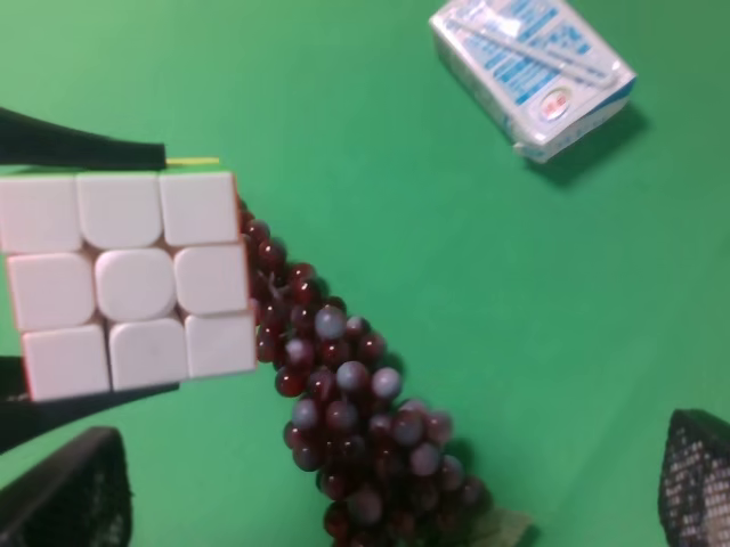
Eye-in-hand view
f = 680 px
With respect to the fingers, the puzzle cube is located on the left.
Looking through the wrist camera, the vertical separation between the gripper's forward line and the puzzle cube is 0.3 in up.
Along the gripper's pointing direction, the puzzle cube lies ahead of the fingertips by 2.4 in.
